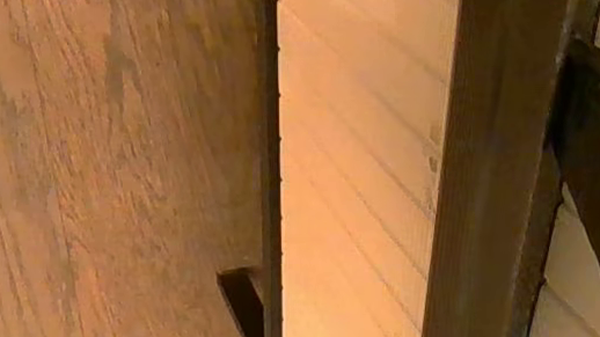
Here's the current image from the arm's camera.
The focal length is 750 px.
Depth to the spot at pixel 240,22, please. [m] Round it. 0.43
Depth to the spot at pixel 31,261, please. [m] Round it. 0.46
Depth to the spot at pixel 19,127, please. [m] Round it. 0.40
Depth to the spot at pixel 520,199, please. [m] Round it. 0.15
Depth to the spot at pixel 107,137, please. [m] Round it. 0.43
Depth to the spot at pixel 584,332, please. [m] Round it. 0.16
